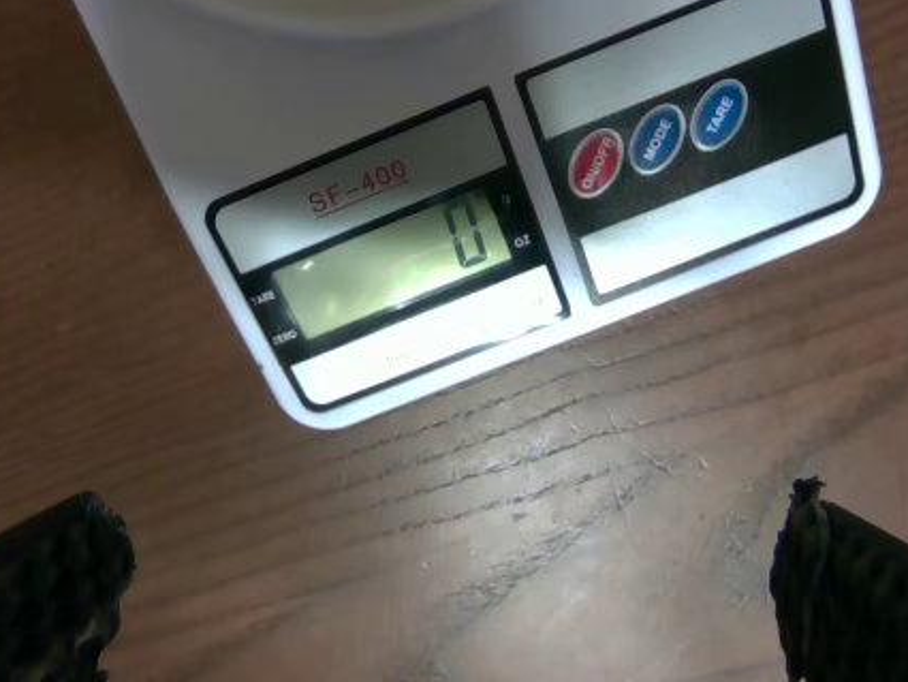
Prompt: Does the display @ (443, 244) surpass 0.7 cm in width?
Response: yes

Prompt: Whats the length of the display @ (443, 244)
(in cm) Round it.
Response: about 5 cm

